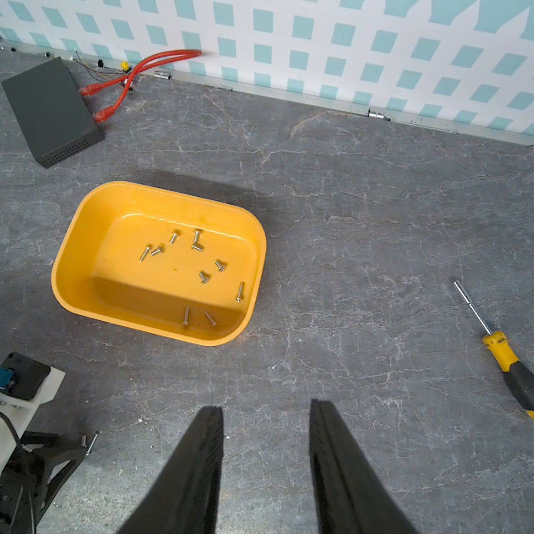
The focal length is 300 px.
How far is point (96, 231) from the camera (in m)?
0.41
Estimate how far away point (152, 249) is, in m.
0.43
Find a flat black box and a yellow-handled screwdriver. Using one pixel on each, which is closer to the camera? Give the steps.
Flat black box: pixel (49, 111), depth ≈ 46.7 cm
Yellow-handled screwdriver: pixel (516, 370), depth ≈ 37.3 cm
Comparison: 37.3 < 46.7
Closer: yellow-handled screwdriver
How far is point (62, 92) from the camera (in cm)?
47.7
